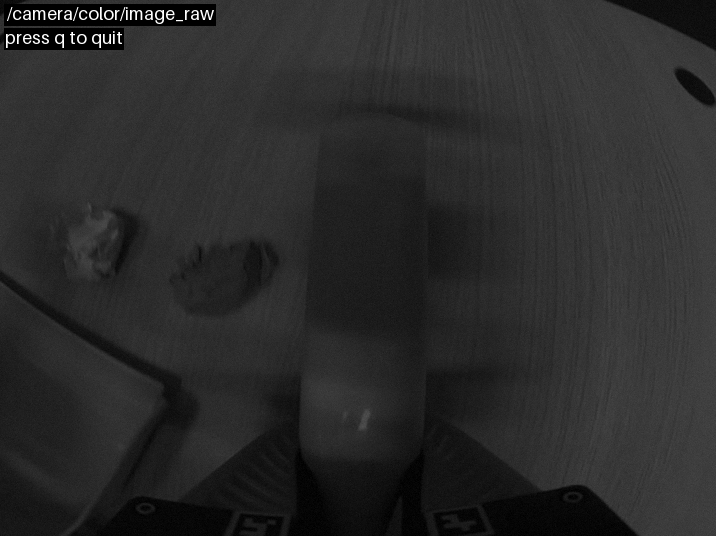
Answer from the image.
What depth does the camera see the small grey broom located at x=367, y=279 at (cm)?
11
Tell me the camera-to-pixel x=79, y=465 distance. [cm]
14
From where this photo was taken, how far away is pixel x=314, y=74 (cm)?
22
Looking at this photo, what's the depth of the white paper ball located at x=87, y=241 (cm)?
16
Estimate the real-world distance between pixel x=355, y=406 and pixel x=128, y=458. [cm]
13
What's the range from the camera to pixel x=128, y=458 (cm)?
14
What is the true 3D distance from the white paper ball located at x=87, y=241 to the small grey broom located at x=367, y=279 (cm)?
15
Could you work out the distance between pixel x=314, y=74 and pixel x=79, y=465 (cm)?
30
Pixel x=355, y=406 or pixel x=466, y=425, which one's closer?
pixel x=355, y=406
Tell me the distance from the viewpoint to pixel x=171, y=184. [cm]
19
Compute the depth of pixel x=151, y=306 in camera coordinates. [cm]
17
